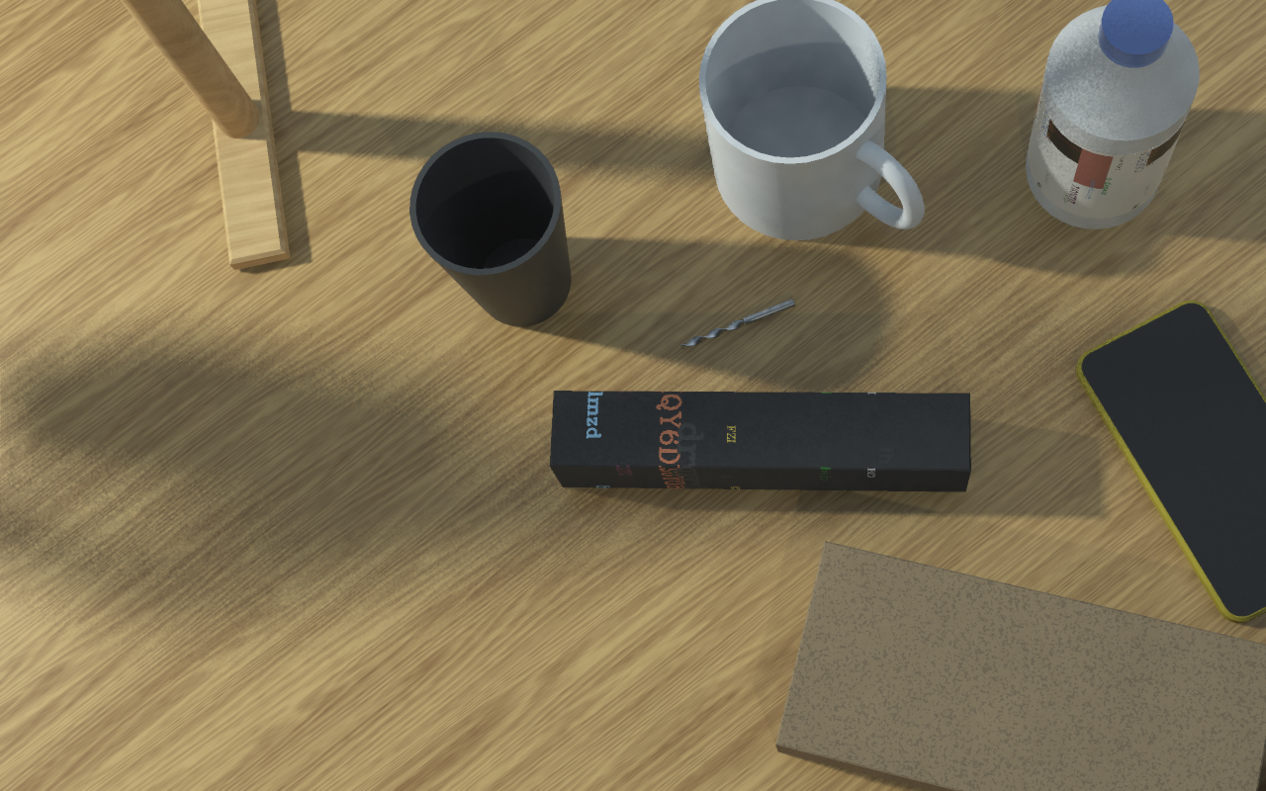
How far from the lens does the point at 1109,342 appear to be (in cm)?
93.5

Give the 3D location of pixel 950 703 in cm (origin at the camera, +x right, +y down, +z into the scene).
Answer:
(14.4, 13.9, 86.9)

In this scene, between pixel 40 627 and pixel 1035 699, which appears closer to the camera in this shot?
pixel 1035 699

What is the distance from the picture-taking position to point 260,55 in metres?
1.03

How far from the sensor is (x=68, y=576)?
969mm

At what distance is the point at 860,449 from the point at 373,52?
0.35m

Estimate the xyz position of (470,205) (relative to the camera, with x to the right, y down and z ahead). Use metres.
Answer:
(-0.080, -0.093, 0.940)

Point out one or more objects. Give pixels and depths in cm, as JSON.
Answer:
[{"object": "cup", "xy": [496, 224], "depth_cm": 96.9}, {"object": "box", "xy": [762, 440], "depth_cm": 90.3}]

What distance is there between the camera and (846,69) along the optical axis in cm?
95.6

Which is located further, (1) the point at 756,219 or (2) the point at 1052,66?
(1) the point at 756,219

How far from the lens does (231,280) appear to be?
1004 millimetres

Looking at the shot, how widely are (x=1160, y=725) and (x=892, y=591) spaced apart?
13.2 centimetres

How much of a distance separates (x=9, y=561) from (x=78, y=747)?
0.10 m

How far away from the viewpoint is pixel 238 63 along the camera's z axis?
102.5 cm

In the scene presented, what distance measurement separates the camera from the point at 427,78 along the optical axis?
1.02 metres

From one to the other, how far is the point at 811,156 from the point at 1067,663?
0.26 metres

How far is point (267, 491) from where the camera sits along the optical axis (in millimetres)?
969
